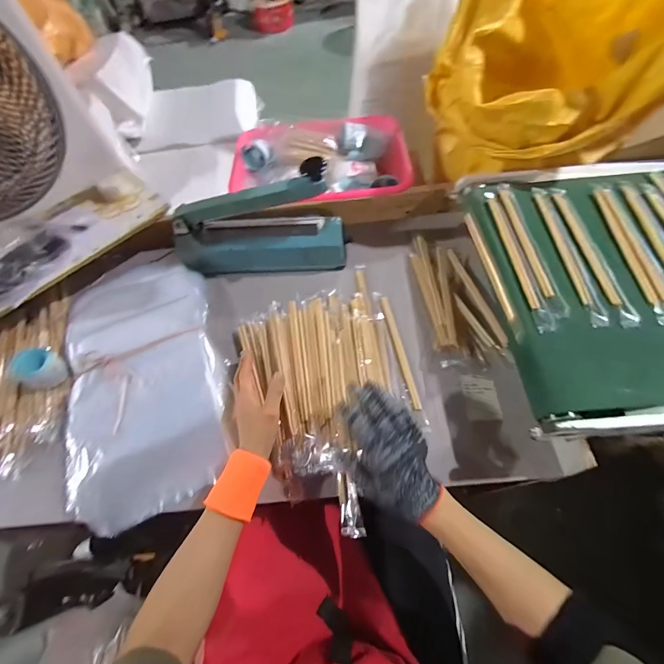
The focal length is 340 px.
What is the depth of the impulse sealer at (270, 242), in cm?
59.4
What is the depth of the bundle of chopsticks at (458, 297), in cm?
58.3
